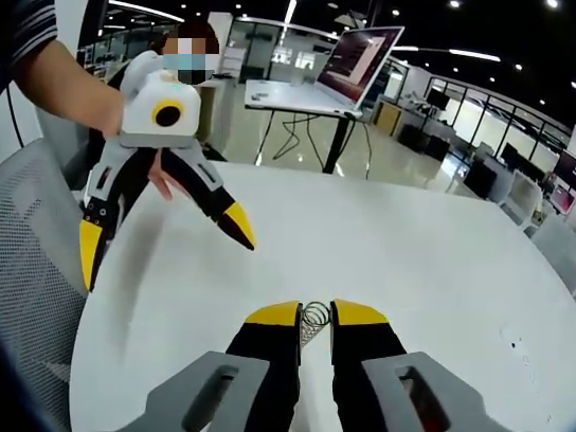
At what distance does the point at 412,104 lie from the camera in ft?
13.704

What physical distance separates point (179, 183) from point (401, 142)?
504.7 cm

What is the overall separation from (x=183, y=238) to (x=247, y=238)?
4.69 inches

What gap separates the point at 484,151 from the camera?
3.186 m

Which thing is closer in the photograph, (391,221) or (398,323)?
(398,323)

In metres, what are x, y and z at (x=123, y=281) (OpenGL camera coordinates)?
(-0.196, -0.078, -0.204)

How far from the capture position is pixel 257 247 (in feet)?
0.973

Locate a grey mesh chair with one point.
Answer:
(24, 273)

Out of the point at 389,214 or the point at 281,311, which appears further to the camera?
the point at 389,214

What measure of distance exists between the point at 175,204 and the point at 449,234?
55.2cm

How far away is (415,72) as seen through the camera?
13.606ft

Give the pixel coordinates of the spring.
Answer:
(318, 316)

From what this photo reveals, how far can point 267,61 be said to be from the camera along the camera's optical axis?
422.1cm

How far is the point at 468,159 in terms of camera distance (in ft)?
12.533

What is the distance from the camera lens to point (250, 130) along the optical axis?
2837 millimetres

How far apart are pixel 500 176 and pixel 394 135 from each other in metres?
2.483

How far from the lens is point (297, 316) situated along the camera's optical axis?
9.5 cm

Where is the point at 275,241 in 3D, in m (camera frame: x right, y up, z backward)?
(-0.017, -0.036, -0.312)

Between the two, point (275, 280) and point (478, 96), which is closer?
point (275, 280)
